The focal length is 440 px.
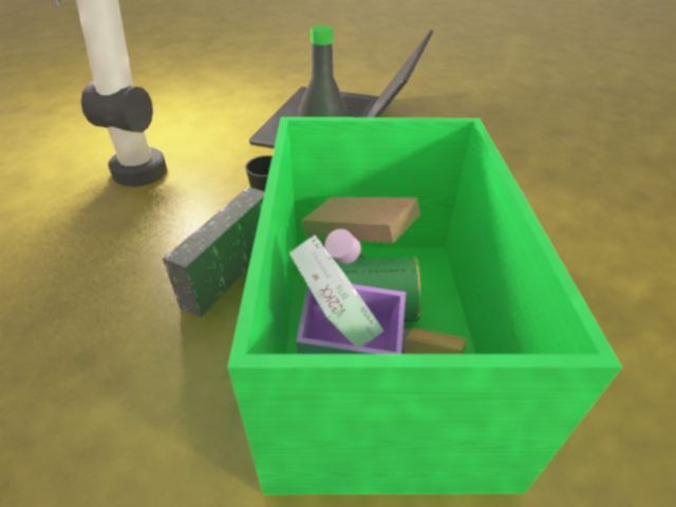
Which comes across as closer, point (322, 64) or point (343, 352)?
point (343, 352)

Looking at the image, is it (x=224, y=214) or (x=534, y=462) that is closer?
(x=534, y=462)

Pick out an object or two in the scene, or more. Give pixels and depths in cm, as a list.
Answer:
- block [433,343]: 42.7 cm
- box [335,293]: 35.9 cm
- cylinder [342,246]: 48.3 cm

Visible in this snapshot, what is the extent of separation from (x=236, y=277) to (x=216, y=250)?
0.08m

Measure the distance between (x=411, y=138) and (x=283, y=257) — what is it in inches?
9.24

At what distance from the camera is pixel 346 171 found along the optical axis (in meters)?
0.61

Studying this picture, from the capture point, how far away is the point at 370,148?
58.8cm

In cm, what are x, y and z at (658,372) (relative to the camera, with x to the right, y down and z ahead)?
(39.8, 14.7, 54.0)

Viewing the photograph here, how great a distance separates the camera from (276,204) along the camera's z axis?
447 mm

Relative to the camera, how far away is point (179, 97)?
116.2 cm

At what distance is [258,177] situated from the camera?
2.215ft

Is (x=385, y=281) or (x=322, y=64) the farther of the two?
(x=322, y=64)

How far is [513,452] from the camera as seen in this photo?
0.37 m

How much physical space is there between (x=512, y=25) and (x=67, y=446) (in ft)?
6.36

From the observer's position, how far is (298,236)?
2.261 feet

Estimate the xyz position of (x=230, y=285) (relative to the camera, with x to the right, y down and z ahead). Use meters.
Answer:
(-0.158, 0.048, 0.642)

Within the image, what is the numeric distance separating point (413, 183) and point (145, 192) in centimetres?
51.4

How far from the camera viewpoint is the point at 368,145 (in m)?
0.58
